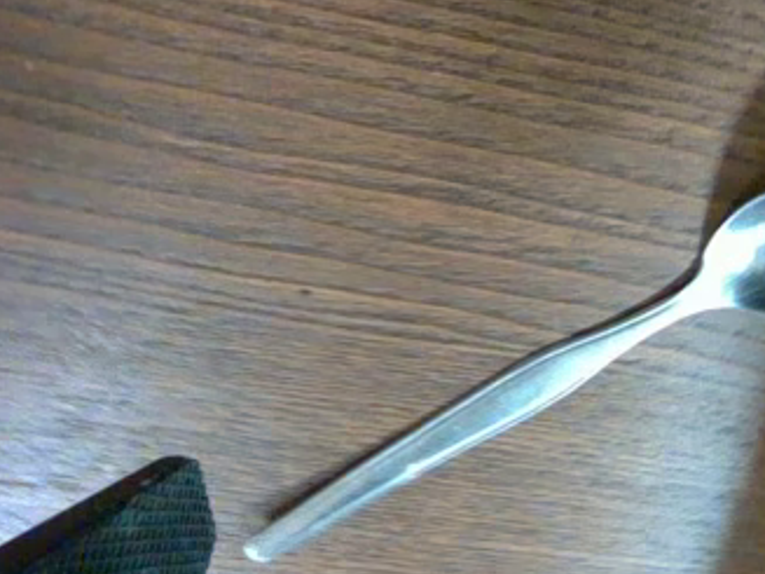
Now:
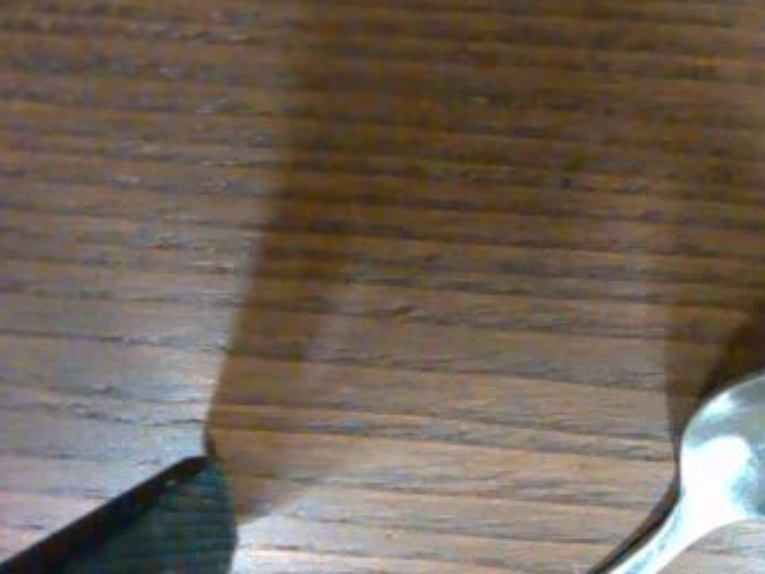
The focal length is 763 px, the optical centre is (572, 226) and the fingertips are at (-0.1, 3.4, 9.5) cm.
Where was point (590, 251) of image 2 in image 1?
[605, 67]
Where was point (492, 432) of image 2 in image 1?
[513, 203]
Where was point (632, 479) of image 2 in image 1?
[609, 252]
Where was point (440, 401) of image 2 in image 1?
[478, 173]
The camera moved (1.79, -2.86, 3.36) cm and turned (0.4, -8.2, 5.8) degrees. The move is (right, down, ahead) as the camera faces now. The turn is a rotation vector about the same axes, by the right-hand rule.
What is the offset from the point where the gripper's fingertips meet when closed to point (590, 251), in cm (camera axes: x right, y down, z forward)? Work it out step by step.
In image 1: (605, 67)
Lens distortion: small
Without the rotation = (605, 67) rotated by (-0.4, 8.2, -5.8) degrees = (699, 62)
Parallax in y = 62 - 251 = -189 px
Pixels from centre = 62 - 226 = -164 px
Depth = (focal length * move down - pixels from centre * move ahead) / parallax = (763 * (-2.86) - (-164) * 3.36) / (-189) = (-2182.18 - (-551.04)) / (-189) = -1631.14 / (-189) = 8.6 cm
Right of the camera = (x - centre x) * depth / focal length = (590 - 572) * 8.6 / 763 = 0.2 cm
Down from the camera = (y - centre y) * depth / focal length = (251 - 226) * 8.6 / 763 = 0.3 cm
Offset = (right, down, depth) - fingertips = (0.2, 0.3, 8.6) - (-0.1, 3.4, 9.5) = (0.3, -3.1, -0.9) cm
Between the fingers? no
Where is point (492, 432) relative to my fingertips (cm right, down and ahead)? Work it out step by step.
In image 1: (513, 203)
Lens distortion: small
Without the rotation = (513, 203) rotated by (-0.4, 8.2, -5.8) degrees = (620, 209)
Parallax in y = 209 - 432 = -223 px
Pixels from centre = 209 - 226 = -17 px
Depth = (focal length * move down - pixels from centre * move ahead) / parallax = (763 * (-2.86) - (-17) * 3.36) / (-223) = (-2182.18 - (-57.12)) / (-223) = -2125.06 / (-223) = 9.5 cm
Right of the camera = (x - centre x) * depth / focal length = (492 - 572) * 9.5 / 763 = -1.0 cm
Down from the camera = (y - centre y) * depth / focal length = (432 - 226) * 9.5 / 763 = 2.6 cm
Offset = (right, down, depth) - fingertips = (-1.0, 2.6, 9.5) - (-0.1, 3.4, 9.5) = (-0.9, -0.8, 0.0) cm
Between the fingers? yes
